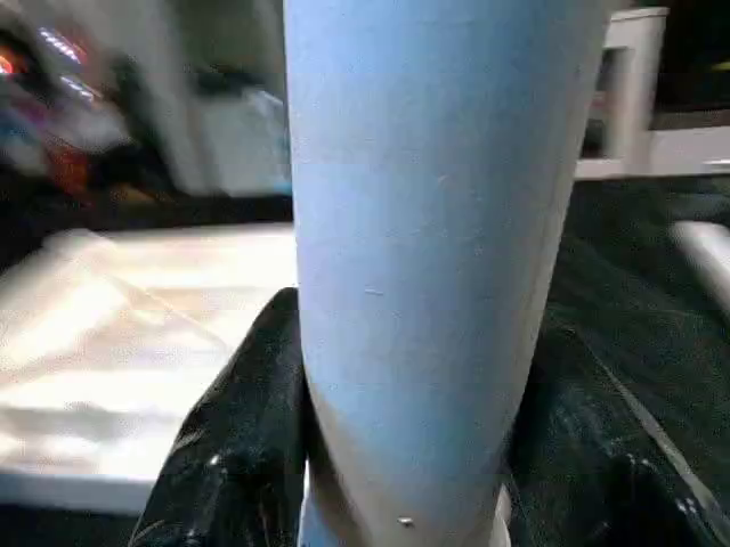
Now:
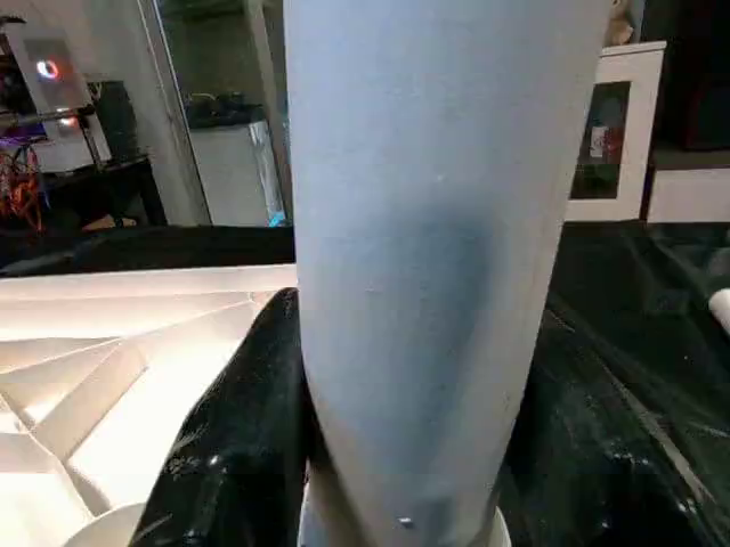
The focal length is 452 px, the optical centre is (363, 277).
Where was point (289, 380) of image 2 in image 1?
on the gripper
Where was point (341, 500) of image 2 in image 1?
on the gripper
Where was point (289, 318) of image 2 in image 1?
on the gripper
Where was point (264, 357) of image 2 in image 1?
on the gripper
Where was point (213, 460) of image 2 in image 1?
on the gripper
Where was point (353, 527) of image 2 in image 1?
on the gripper
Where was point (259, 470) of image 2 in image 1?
on the gripper
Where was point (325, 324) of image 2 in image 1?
on the gripper
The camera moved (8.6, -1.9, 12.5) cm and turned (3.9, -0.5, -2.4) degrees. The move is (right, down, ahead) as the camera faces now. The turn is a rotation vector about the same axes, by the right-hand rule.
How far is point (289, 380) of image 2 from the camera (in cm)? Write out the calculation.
In image 1: it moves with the camera, so can't triangulate
Estimated depth ≈ 6.5 cm
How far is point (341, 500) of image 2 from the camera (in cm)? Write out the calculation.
In image 1: it moves with the camera, so can't triangulate
Estimated depth ≈ 7.5 cm
